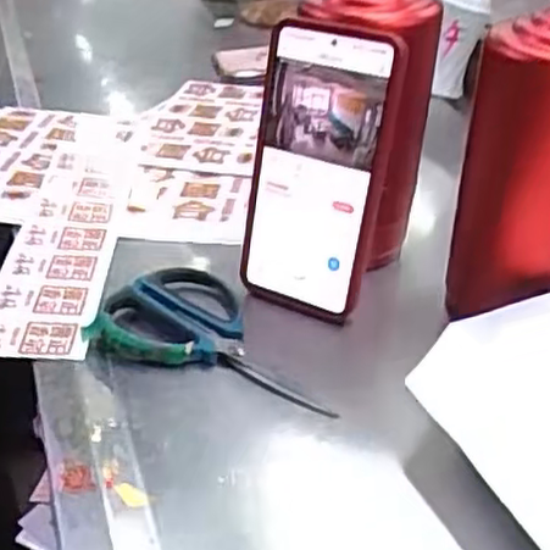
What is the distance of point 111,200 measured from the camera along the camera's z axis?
0.66 metres

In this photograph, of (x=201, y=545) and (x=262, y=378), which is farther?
(x=262, y=378)

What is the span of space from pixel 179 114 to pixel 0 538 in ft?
1.69

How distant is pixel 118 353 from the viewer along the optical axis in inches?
19.61

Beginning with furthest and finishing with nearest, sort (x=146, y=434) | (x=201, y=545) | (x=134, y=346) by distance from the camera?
(x=134, y=346), (x=146, y=434), (x=201, y=545)

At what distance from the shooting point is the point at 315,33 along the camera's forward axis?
497 mm

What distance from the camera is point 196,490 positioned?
412mm

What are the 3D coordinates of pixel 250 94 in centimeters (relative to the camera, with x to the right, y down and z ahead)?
(-2.5, -18.1, 86.4)

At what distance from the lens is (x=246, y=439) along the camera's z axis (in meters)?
0.44

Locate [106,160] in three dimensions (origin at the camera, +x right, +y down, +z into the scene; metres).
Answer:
(-0.145, -0.099, 0.726)

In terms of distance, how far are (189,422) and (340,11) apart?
0.26 metres

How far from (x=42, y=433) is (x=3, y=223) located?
0.23 meters

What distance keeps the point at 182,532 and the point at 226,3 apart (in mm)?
901

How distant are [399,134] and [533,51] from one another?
89mm

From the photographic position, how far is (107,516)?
15.47 inches

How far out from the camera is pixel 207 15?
118.4 cm

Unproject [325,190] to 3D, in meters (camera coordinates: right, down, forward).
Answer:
(0.029, -0.049, 0.508)

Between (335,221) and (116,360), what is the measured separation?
156 mm

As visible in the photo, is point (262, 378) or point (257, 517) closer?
point (257, 517)

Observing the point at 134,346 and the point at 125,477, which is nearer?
the point at 125,477

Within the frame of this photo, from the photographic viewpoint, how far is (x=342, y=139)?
1.653ft

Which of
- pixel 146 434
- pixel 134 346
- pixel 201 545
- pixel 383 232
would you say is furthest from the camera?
pixel 383 232

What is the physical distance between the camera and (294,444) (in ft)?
1.44
